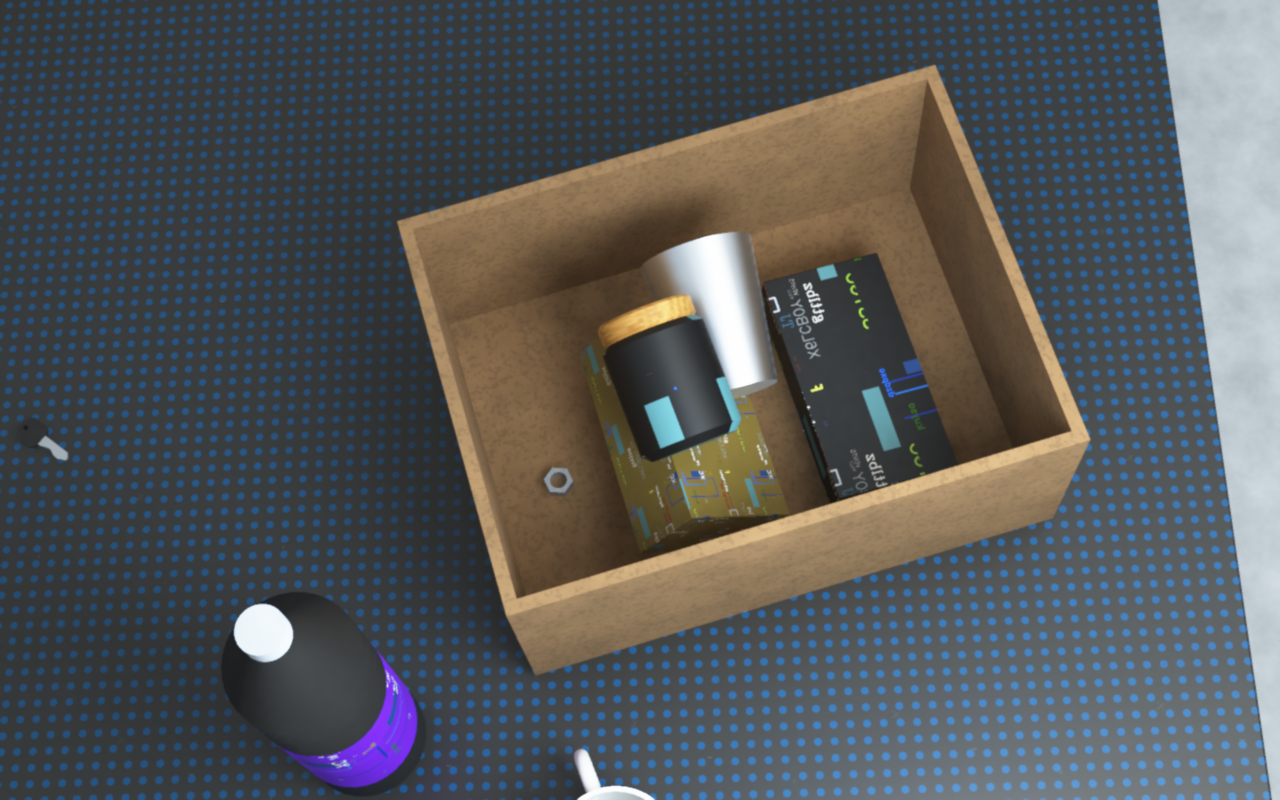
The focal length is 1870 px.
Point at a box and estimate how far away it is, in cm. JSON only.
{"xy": [855, 378], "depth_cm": 139.4}
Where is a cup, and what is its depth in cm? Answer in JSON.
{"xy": [721, 303], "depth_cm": 131.2}
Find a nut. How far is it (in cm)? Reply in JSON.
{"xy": [555, 474], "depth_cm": 141.8}
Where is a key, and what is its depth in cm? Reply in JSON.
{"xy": [39, 438], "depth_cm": 146.0}
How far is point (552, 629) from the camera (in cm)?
127.3
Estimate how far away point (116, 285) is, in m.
1.508
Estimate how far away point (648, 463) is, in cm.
132.9
